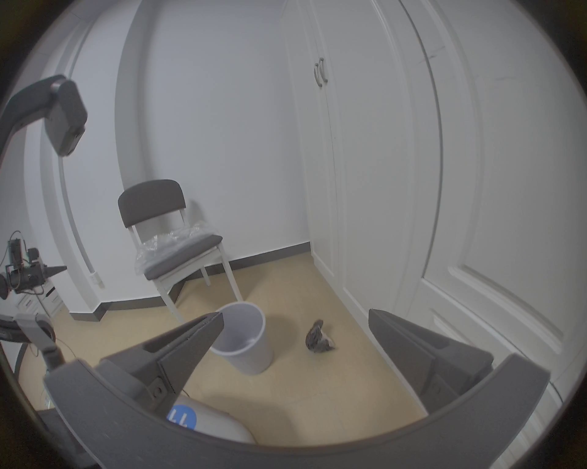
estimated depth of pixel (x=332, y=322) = 27.7 inches
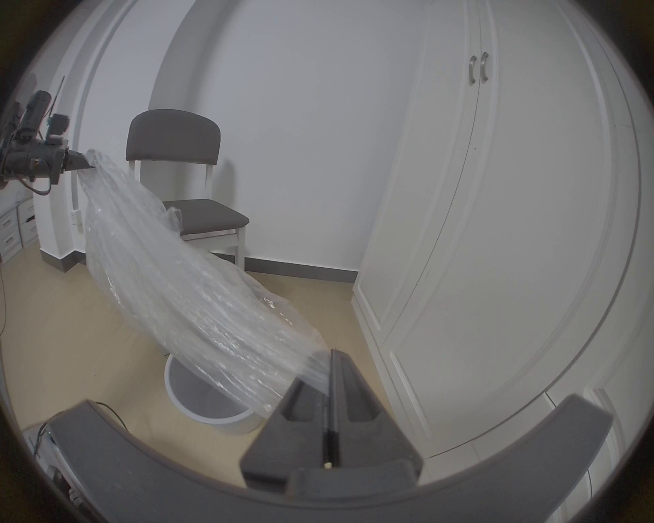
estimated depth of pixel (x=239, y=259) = 22.2 inches
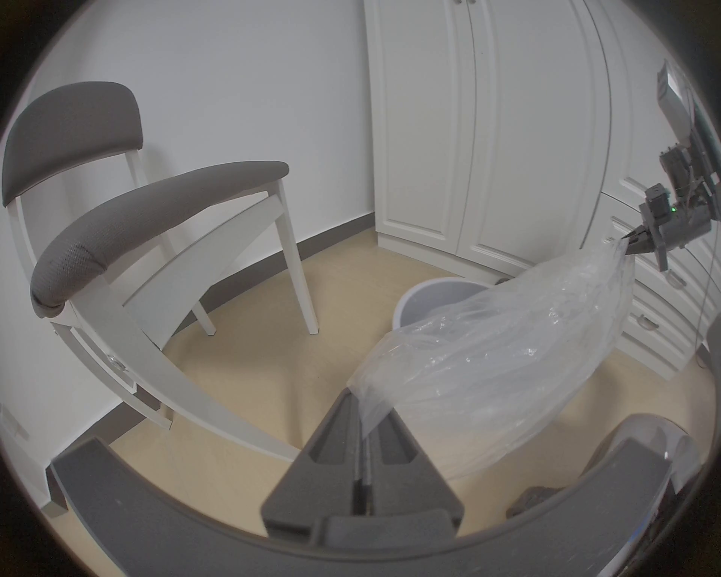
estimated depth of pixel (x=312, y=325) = 20.8 inches
